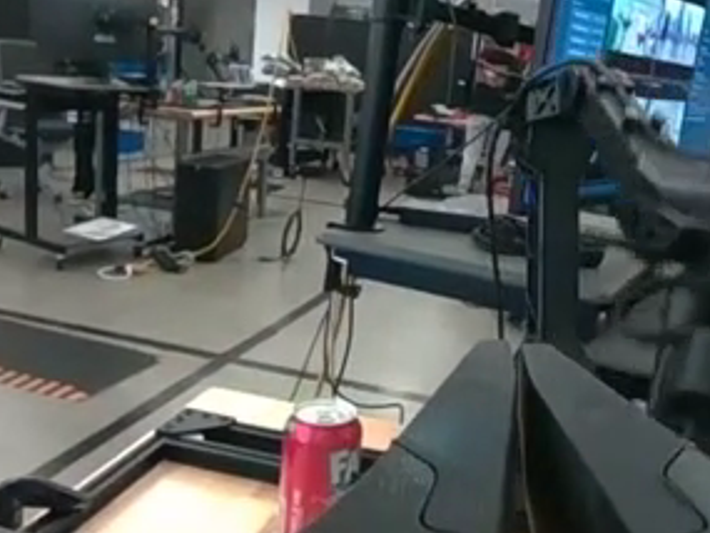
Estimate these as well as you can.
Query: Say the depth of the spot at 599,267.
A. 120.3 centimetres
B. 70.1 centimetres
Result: A
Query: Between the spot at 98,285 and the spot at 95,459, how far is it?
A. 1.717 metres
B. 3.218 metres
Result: A
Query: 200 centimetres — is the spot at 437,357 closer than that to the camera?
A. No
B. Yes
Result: A
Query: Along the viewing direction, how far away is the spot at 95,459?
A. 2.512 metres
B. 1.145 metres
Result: A
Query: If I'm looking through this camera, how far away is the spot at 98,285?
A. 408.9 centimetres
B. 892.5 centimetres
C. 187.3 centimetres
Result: A
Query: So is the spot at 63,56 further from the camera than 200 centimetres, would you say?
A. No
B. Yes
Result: B
